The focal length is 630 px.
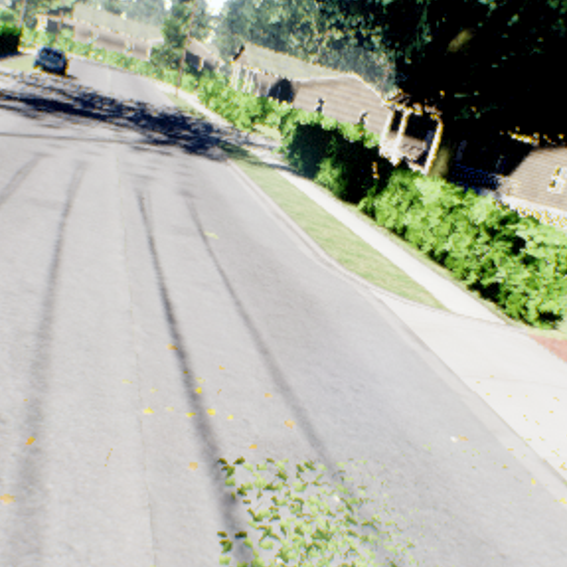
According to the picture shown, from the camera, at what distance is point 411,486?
6242 mm

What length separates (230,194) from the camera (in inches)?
742

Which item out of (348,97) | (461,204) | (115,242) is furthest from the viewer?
(348,97)

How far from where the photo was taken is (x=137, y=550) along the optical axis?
458 centimetres

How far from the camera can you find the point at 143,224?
13.0 m

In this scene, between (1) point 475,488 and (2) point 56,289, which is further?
(2) point 56,289

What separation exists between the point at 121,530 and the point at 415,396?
184 inches

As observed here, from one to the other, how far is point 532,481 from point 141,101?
131 feet

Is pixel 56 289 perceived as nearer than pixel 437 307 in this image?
Yes

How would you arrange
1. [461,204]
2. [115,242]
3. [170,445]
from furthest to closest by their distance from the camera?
[461,204] → [115,242] → [170,445]

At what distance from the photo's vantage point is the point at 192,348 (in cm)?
797

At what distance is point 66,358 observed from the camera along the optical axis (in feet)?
22.7

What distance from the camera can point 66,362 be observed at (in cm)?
684

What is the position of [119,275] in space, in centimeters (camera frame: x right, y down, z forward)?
(-247, -13, 976)

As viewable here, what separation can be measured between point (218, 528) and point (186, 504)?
0.35 m

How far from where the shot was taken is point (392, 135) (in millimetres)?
54359

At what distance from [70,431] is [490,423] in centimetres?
519

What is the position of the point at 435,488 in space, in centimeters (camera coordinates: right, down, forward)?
(154, 205, 632)

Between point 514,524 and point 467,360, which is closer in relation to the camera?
point 514,524

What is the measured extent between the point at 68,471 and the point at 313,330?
503cm

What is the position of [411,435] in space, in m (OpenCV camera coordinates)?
(1.50, 1.75, 7.26)

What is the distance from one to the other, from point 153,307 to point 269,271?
3.59 m

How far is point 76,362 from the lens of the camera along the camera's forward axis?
6.89 meters
